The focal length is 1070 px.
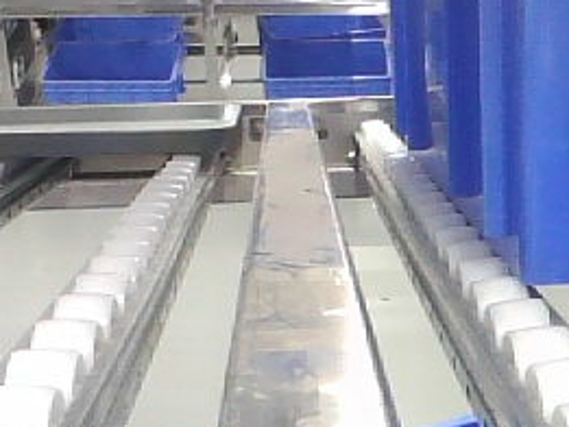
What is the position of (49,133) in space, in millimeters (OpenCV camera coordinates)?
(-182, -61, 871)

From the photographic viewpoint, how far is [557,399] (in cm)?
31.3

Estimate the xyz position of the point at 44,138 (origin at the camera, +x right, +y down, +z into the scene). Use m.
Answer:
(-0.186, -0.058, 0.875)

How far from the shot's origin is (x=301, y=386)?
26.5cm

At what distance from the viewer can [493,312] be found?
1.284 feet

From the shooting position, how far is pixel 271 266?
37.1cm

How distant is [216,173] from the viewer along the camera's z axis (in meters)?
0.908

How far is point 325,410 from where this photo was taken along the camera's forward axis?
0.251 metres

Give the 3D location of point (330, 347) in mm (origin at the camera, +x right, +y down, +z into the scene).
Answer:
(12, 37, 292)

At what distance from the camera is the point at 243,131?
3.297ft

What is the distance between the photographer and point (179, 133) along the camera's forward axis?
2.886ft

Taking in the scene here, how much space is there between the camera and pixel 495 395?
35.0 cm
